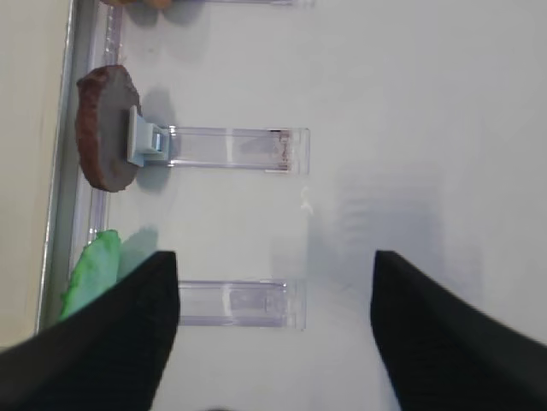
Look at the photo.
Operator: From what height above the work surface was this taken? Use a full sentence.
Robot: The camera is 13.7 in above the work surface.
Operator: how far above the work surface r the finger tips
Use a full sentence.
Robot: The tool tip's height over the work surface is 8.8 in.
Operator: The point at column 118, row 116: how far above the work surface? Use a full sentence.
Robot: The point at column 118, row 116 is 2.4 in above the work surface.
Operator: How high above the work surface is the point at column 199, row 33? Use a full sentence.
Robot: Measured up from the work surface, the point at column 199, row 33 is at 0.0 in.
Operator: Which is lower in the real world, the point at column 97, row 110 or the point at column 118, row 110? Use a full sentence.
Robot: The one that's lower is the point at column 118, row 110.
